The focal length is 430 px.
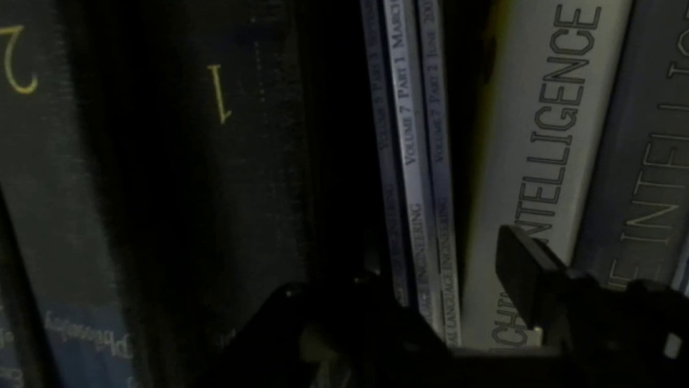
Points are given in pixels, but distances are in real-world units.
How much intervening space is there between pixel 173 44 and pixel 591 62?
14.1 centimetres

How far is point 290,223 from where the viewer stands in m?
0.116

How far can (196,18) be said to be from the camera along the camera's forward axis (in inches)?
4.20

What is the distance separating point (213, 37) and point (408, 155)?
6.5 centimetres

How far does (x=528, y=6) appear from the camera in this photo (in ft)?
0.506

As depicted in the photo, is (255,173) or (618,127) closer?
(255,173)

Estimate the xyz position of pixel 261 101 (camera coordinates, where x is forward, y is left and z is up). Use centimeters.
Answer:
(10.9, 2.1, 2.3)

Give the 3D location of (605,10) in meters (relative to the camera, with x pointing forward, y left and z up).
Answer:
(0.149, -0.093, 0.065)

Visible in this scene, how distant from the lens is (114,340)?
12.5 cm

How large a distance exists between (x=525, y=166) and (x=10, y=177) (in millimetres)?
172

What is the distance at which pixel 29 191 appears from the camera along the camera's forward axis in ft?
0.399

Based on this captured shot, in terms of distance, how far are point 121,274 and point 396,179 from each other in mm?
84

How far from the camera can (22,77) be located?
0.111m

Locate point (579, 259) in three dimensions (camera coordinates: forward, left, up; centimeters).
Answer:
(17.3, -9.8, -2.7)

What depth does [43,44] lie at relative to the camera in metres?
0.106

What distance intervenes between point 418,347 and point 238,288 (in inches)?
2.34

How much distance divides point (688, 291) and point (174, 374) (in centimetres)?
19.2

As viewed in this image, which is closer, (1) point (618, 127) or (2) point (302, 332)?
(2) point (302, 332)

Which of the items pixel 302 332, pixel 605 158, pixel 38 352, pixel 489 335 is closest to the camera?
pixel 302 332

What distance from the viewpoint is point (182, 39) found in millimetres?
109

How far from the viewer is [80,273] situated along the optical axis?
123 mm

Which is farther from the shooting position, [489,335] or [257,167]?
[489,335]

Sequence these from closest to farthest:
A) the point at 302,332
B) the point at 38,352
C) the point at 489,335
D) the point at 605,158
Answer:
the point at 302,332 → the point at 38,352 → the point at 605,158 → the point at 489,335
